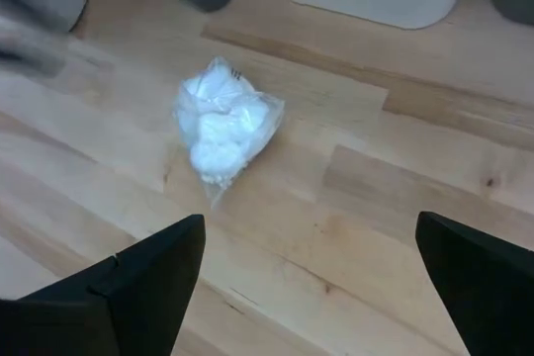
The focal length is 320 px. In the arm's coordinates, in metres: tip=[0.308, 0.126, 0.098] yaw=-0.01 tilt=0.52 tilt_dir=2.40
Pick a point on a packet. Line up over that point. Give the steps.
Packet: pixel (222, 125)
Where the gripper would land: (371, 203)
Error right in the picture: about -0.093 m
Error up in the picture: about 0.051 m
Picture right, in the arm's axes = (cos(yaw), sin(yaw)) = (cos(-0.01), sin(-0.01)) = (1.000, -0.010)
Picture up, in the arm's axes = (-sin(yaw), cos(yaw)) = (0.010, 1.000)
Move = error right * picture right + error up * picture up = -0.093 * (1.000, -0.010) + 0.051 * (0.010, 1.000) = (-0.092, 0.052) m
New position = tip + move = (0.308, 0.126) + (-0.092, 0.052) = (0.216, 0.178) m
Length of the move = sqrt((-0.092)^2 + 0.052^2) = 0.106 m
Lined up before the move (within 0.02 m)? 0.106 >= 0.02, so no
